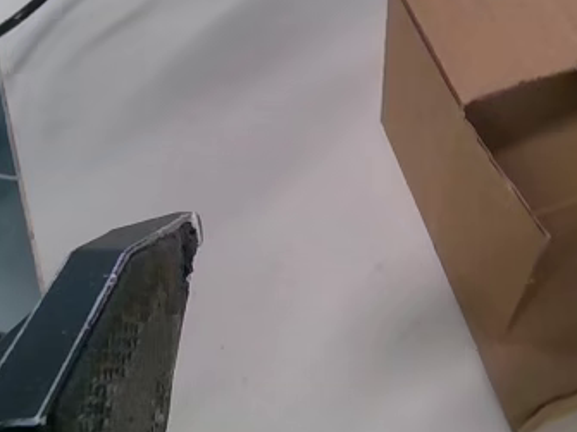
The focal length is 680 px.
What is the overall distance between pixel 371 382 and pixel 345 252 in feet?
0.156

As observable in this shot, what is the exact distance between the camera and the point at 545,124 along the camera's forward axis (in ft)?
0.757

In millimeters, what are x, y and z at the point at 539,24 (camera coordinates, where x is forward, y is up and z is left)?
(166, 49, -65)

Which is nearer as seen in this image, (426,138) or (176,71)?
(426,138)

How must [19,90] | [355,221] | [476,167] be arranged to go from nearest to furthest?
[476,167], [355,221], [19,90]

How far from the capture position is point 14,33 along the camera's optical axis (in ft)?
1.168

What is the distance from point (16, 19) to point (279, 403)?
0.819 feet

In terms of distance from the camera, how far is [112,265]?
0.248 ft

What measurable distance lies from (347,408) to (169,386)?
107 millimetres

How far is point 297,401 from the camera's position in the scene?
0.654 ft

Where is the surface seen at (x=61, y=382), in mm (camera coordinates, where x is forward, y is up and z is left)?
(63, -15, 20)

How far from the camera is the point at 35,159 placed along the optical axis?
30.0 cm

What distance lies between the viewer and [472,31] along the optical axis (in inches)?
6.78

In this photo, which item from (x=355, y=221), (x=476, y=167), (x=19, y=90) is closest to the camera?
(x=476, y=167)

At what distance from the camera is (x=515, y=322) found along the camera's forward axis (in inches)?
7.55

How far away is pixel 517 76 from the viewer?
0.158 meters

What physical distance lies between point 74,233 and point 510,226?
0.175 meters

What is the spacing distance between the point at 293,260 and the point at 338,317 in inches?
1.11

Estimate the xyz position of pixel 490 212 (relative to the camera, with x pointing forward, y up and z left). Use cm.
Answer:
(16.5, 0.1, -5.1)

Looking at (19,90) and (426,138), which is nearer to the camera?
(426,138)

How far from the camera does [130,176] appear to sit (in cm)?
27.6
